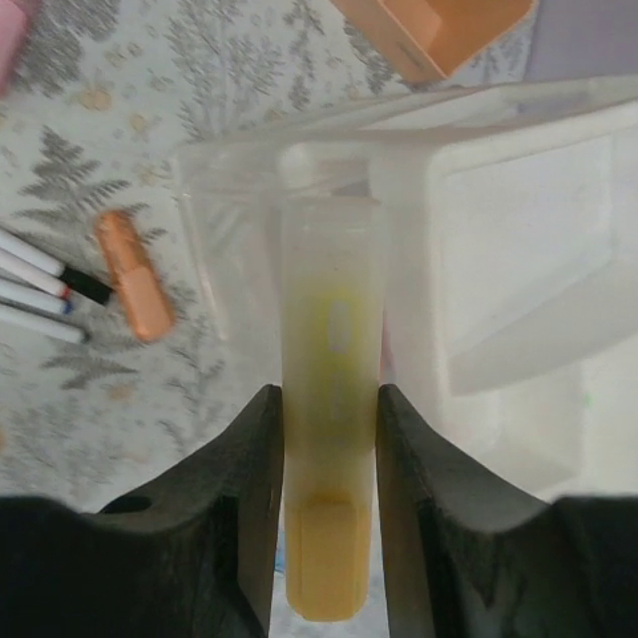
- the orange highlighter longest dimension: 84 millimeters
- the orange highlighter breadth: 27 millimeters
